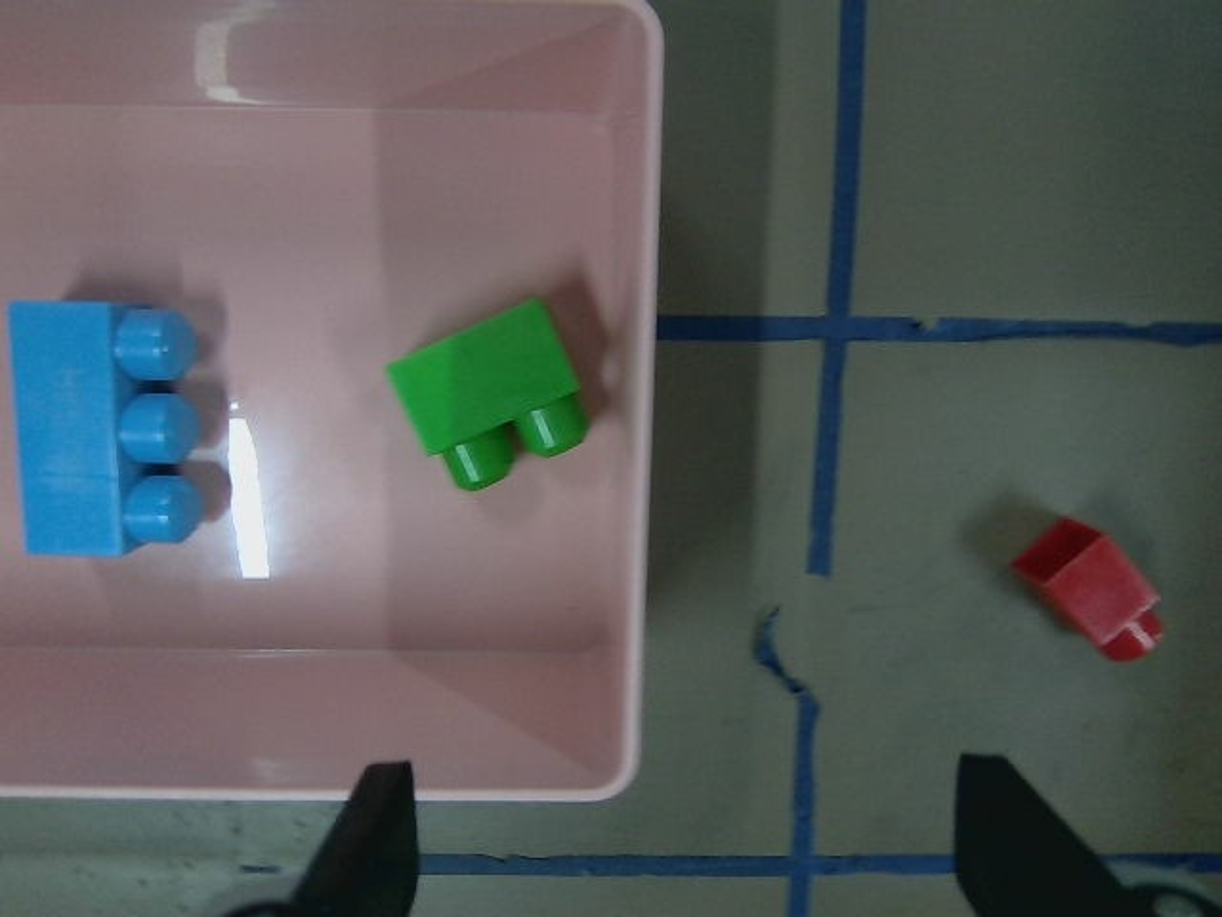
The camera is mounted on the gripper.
How long does the block at pixel (104, 428) measure from end to end in centimetres? Number only.
9.3
